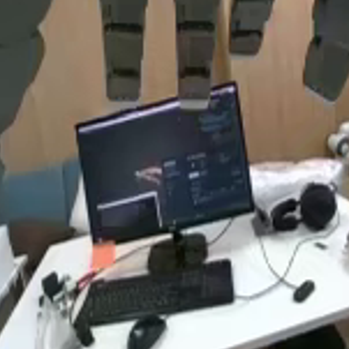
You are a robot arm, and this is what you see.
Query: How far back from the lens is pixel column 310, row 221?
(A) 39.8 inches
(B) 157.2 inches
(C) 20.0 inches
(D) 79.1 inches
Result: A
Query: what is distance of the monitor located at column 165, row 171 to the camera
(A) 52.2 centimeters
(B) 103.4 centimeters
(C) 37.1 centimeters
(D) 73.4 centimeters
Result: B
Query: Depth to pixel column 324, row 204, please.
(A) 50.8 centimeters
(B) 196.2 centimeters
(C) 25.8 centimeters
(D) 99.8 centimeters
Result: D
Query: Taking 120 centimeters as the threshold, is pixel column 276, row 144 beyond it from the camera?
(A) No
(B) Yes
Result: B
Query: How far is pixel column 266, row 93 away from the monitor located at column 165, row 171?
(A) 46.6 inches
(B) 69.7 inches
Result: B
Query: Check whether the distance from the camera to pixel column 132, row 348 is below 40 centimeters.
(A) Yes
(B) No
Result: B
